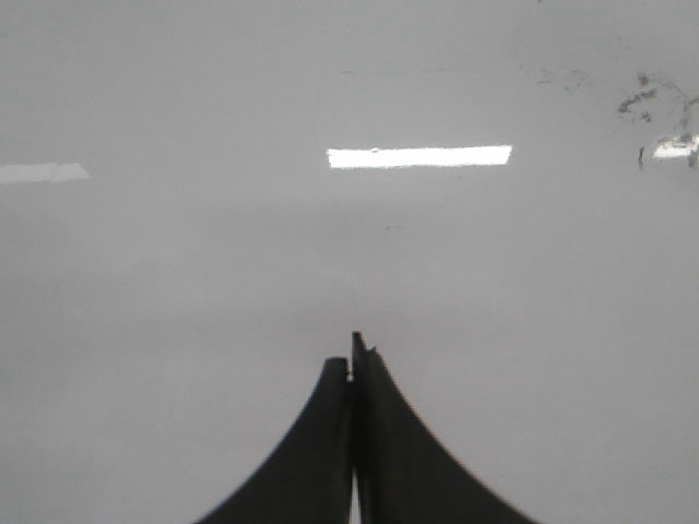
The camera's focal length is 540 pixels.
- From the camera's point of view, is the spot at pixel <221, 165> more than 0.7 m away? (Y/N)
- N
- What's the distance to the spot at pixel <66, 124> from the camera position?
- roughly 0.356 m
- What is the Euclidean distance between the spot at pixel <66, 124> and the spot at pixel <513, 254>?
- roughly 0.305 m
